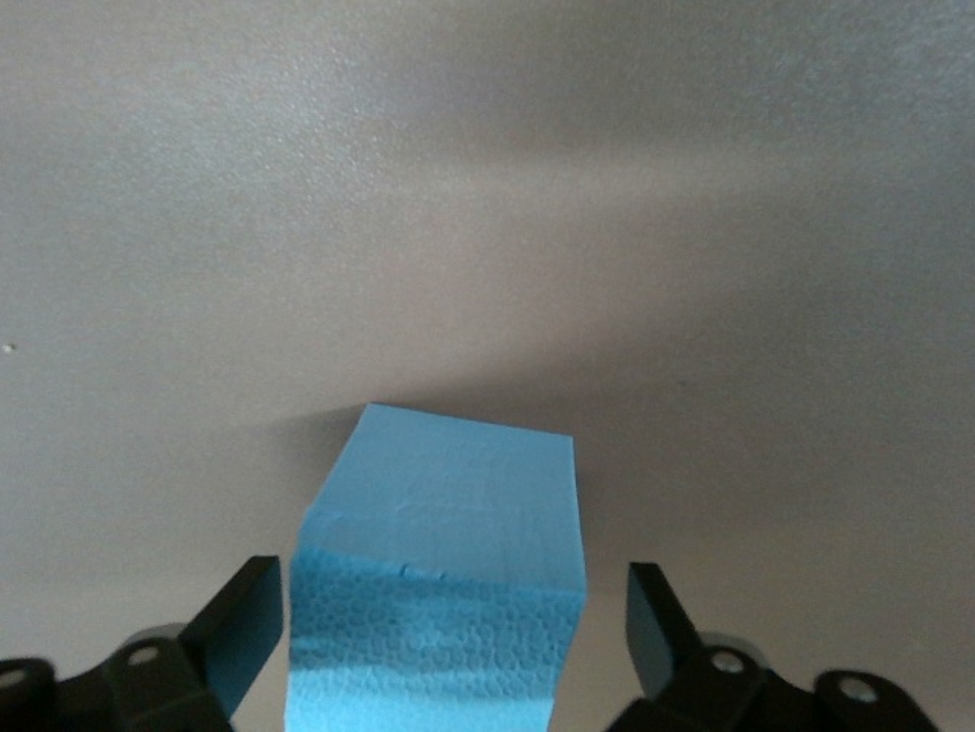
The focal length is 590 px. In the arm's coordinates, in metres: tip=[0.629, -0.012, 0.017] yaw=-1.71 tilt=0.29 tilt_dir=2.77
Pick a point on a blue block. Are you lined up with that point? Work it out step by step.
Blue block: at (442, 587)
Going straight down, the gripper lands at: (461, 562)
Offset right in the picture ≈ 0.004 m
Offset up in the picture ≈ 0.042 m (measured in the arm's xy plane; from this camera angle, the point appears below the landing spot)
Picture right, in the arm's axes = (cos(yaw), sin(yaw)) = (cos(-1.71), sin(-1.71)) = (-0.139, -0.990)
Picture up, in the arm's axes = (-sin(yaw), cos(yaw)) = (0.990, -0.139)
Move = offset right × picture right + offset up × picture up = 0.004 × (-0.139, -0.990) + 0.042 × (0.990, -0.139) = (0.041, -0.010) m
New position = tip + move = (0.629, -0.012) + (0.041, -0.010) = (0.670, -0.022) m
Distance to move = √(0.041² + (-0.010)²) = 0.042 m
Lined up (within 0.02 m)? 0.042 ≥ 0.02, so no
